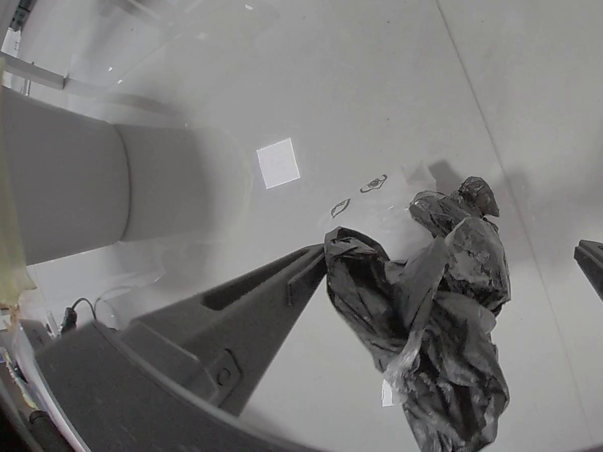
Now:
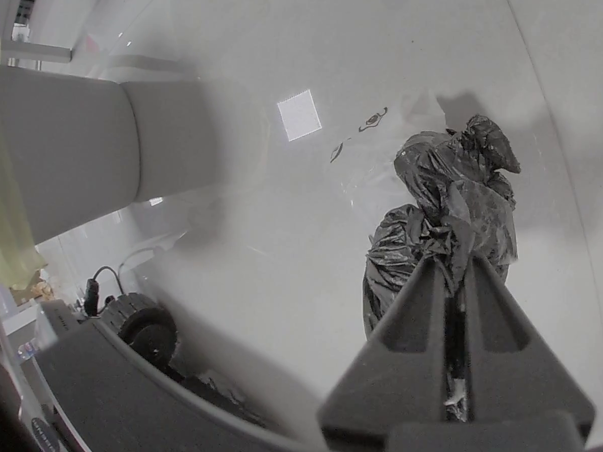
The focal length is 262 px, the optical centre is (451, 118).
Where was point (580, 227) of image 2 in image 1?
[540, 278]
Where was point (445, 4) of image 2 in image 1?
[417, 80]
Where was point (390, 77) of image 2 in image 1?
[366, 144]
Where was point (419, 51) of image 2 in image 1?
[392, 122]
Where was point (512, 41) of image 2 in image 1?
[474, 114]
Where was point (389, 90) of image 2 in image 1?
[365, 155]
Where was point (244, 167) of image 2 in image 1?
[228, 216]
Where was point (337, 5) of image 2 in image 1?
[322, 76]
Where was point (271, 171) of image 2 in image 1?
[253, 223]
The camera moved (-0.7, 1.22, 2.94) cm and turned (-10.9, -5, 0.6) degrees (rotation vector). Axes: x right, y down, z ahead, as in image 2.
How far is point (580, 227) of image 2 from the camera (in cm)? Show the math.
In image 1: (540, 278)
Lens distortion: too large to triangulate
Estimated depth ≈ 20.4 cm
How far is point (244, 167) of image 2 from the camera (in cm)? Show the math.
In image 1: (228, 216)
Lens distortion: too large to triangulate
Estimated depth ≈ 20.4 cm
